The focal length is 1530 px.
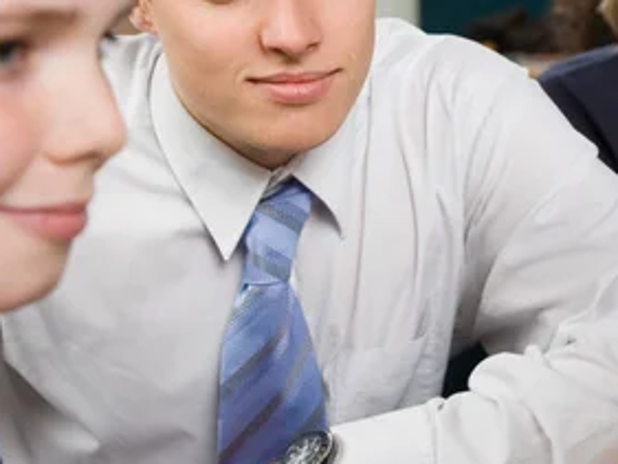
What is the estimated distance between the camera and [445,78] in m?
1.40

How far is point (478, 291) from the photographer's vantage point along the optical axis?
141 centimetres

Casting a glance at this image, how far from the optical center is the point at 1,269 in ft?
2.06

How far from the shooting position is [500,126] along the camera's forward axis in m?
1.34

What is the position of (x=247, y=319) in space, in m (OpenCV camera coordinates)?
(-0.05, 0.07, 1.24)

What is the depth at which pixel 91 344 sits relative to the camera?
129 centimetres

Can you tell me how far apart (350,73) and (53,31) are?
1.93 feet

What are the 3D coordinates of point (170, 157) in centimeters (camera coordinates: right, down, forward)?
(-12, -6, 130)

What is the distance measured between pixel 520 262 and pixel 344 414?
0.21 meters

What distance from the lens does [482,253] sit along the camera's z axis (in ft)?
4.49

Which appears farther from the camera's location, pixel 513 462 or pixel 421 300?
pixel 421 300

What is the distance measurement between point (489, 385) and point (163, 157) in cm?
35

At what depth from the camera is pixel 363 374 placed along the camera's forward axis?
1358 millimetres

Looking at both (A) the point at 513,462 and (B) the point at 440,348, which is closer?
(A) the point at 513,462

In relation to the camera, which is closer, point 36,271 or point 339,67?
point 36,271

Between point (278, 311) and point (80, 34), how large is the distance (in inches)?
24.8

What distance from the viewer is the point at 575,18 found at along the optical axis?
277cm

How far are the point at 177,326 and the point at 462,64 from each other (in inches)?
14.3

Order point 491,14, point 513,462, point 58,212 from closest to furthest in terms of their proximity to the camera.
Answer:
point 58,212, point 513,462, point 491,14

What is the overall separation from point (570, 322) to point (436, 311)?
0.17 metres

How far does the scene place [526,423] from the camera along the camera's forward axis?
3.74ft

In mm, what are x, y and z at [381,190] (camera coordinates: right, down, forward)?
(64, -37, 1359)

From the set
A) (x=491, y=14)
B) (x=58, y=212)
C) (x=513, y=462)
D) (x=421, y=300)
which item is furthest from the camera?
(x=491, y=14)
